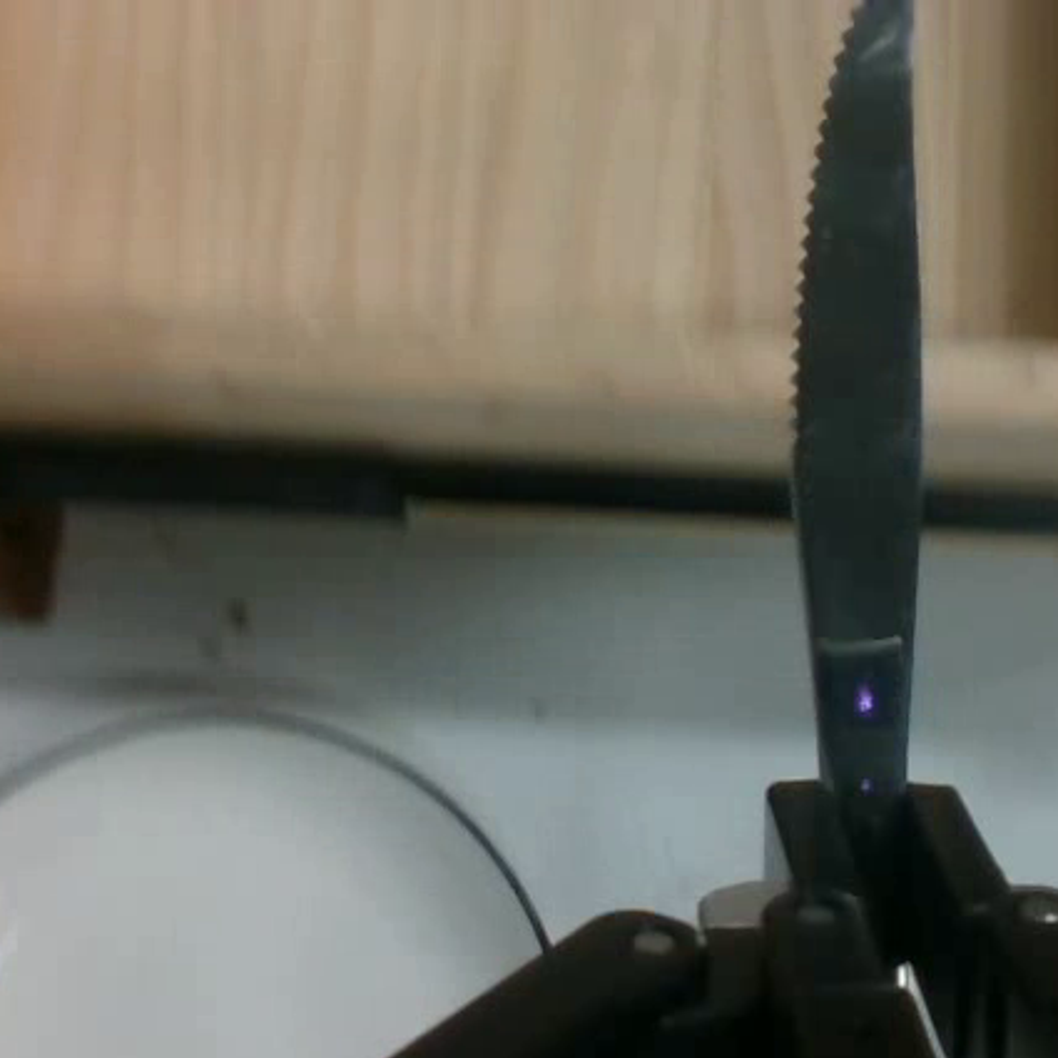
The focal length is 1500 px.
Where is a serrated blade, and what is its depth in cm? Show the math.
Location: (855, 459)
Endpoints: (794, 401), (918, 400)
Size in the image = sqrt((918 - 794)^2 + (401 - 400)^2) = 124 px
Physical size ≈ 1.4 cm
Distance = focal length * physical size / size in the image = 1500 * 1.4 / 124 = 16.9 cm
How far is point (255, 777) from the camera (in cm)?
38.9
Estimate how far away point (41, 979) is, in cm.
38.9
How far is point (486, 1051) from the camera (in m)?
0.12
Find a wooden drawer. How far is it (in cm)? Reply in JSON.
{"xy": [411, 230], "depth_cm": 40.9}
